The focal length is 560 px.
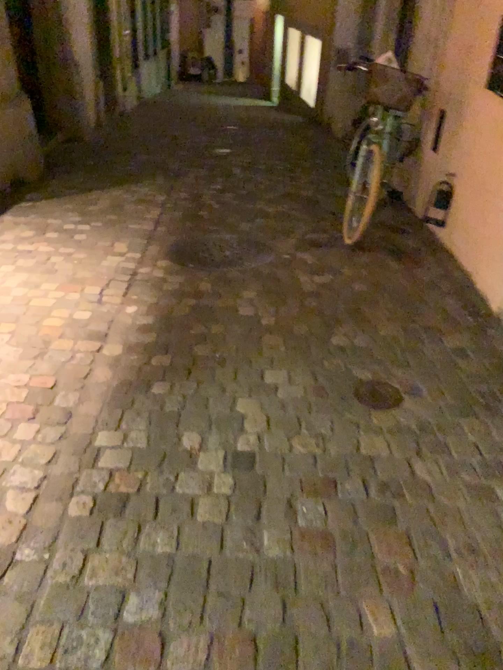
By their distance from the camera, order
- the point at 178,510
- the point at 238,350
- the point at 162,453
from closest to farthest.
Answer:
1. the point at 178,510
2. the point at 162,453
3. the point at 238,350

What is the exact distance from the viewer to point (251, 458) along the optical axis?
71.7 inches

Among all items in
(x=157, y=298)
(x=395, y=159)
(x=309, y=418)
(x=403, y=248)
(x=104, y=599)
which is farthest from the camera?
(x=395, y=159)

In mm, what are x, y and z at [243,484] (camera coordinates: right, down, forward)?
(-21, 482, 1715)

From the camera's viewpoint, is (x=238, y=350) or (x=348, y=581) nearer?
(x=348, y=581)

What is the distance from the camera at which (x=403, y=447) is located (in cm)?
189

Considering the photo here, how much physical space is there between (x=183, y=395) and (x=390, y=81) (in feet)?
7.77

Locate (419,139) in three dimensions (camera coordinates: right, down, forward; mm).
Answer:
(1270, -1424, 4195)

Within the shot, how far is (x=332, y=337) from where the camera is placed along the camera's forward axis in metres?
2.56

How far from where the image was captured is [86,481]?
1.70m

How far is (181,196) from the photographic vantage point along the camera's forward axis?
4.72m

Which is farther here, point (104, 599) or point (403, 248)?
point (403, 248)

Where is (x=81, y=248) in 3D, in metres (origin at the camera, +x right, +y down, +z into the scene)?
(-1.06, -0.49, 3.48)

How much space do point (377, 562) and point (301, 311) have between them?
1.50 metres

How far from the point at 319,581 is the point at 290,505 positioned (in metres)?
0.26

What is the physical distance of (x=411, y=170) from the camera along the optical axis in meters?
4.30

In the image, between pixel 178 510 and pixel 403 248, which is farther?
pixel 403 248

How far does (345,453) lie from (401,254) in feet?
6.78

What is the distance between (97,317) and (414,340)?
4.90ft

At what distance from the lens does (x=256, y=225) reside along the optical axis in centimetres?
410

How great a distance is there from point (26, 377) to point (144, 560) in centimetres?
102

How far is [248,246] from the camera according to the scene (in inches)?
145

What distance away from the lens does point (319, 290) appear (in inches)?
120
